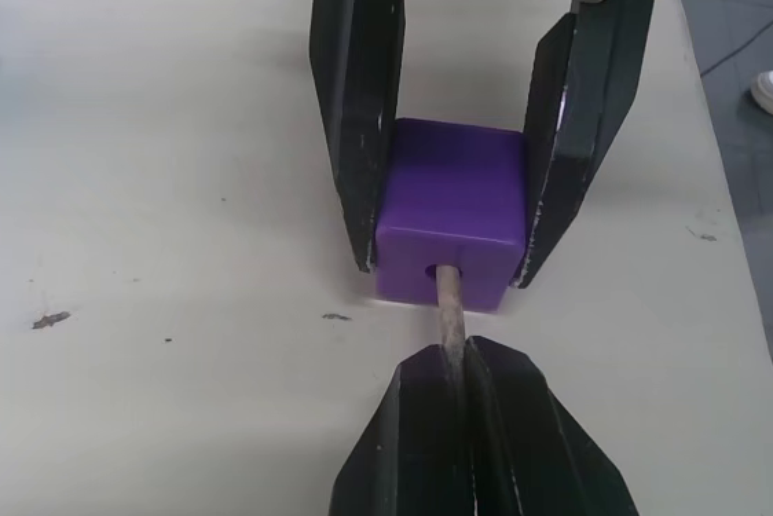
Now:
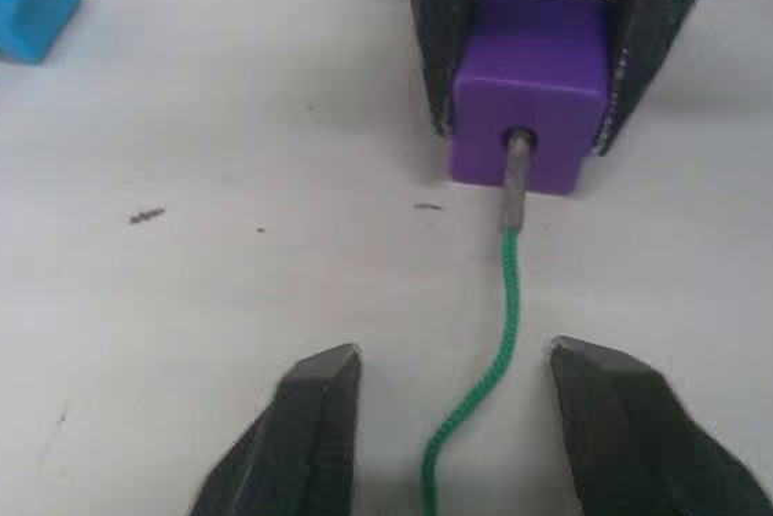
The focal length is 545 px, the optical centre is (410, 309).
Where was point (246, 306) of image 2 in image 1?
[154, 426]
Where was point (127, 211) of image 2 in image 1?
[29, 315]
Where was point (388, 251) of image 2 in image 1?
[299, 366]
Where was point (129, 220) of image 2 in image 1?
[32, 326]
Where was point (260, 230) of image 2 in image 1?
[170, 341]
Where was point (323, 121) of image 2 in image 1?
[240, 217]
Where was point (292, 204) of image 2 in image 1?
[204, 311]
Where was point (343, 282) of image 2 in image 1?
[253, 401]
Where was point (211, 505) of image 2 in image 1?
on the gripper
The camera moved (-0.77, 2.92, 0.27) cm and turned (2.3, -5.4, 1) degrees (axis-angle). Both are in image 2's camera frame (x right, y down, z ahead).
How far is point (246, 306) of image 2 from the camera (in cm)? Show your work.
Match in image 1: (154, 426)
Lens distortion: small
Without the rotation = (154, 426) rotated by (-2.3, 5.4, -1) degrees = (214, 448)
Disparity in y = 448 - 306 = 142 px
Pixels from centre = 448 - 309 = 139 px
Depth = (focal length × move down - pixels from centre × move ahead) / disparity = (545 × 2.92 - 139 × 0.27) / 142 = (1591.4 - 37.53) / 142 = 1553.87 / 142 = 10.9 cm
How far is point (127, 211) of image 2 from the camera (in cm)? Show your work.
Match in image 1: (29, 315)
Lens distortion: small
Without the rotation = (29, 315) rotated by (-2.3, 5.4, -1) degrees = (101, 342)
Disparity in y = 342 - 211 = 131 px
Pixels from centre = 342 - 309 = 33 px
Depth = (focal length × move down - pixels from centre × move ahead) / disparity = (545 × 2.92 - 33 × 0.27) / 131 = (1591.4 - 8.91) / 131 = 1582.49 / 131 = 12.1 cm
